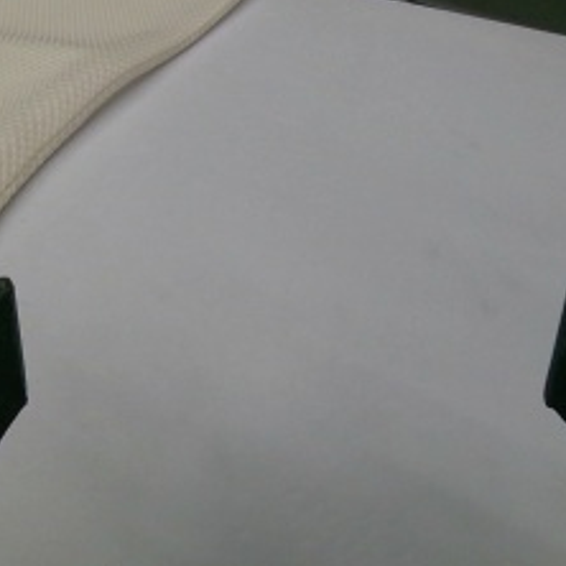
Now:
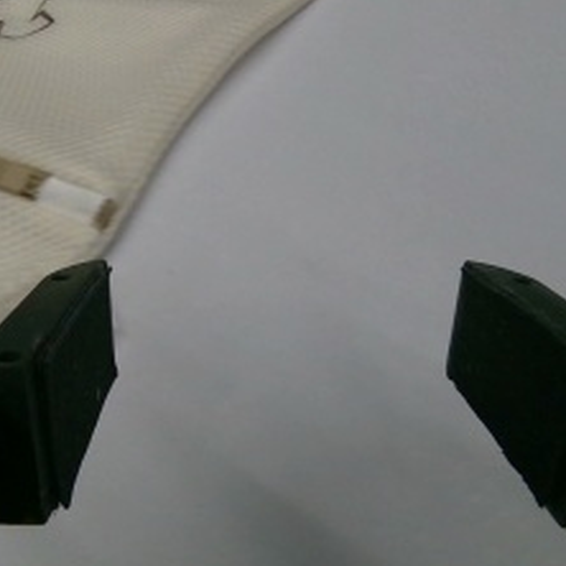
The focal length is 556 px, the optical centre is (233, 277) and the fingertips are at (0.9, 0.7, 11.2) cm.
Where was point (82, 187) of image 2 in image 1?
out of view
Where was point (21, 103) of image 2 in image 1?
out of view
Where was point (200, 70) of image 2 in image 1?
[67, 108]
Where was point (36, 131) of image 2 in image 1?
out of view
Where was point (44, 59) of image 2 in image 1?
out of view
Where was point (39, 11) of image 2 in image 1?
out of view
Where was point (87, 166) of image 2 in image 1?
out of view
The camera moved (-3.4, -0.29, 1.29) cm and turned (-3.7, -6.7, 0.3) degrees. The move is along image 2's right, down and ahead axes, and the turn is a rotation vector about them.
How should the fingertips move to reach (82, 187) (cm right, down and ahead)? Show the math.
Same point in image 1: out of view, so can't triangulate
Depth ≈ 20.7 cm
Right of the camera = (x - centre x) * depth / focal length = (82 - 233) * 20.7 / 556 = -5.6 cm
Down from the camera = (y - centre y) * depth / focal length = (187 - 277) * 20.7 / 556 = -3.4 cm
From the fingertips = (right, down, depth) - fingertips = (-5.6, -3.4, 20.7) - (0.9, 0.7, 11.2) = (-6.5, -4.1, 9.5) cm
Is that point where the fingertips would close? no
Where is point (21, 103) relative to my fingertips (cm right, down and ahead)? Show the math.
Same point in image 1: out of view, so can't triangulate
Depth ≈ 24.6 cm
Right of the camera = (x - centre x) * depth / focal length = (21 - 233) * 24.6 / 556 = -9.4 cm
Down from the camera = (y - centre y) * depth / focal length = (103 - 277) * 24.6 / 556 = -7.7 cm
From the fingertips = (right, down, depth) - fingertips = (-9.4, -7.7, 24.6) - (0.9, 0.7, 11.2) = (-10.3, -8.4, 13.4) cm
Is that point where the fingertips would close? no
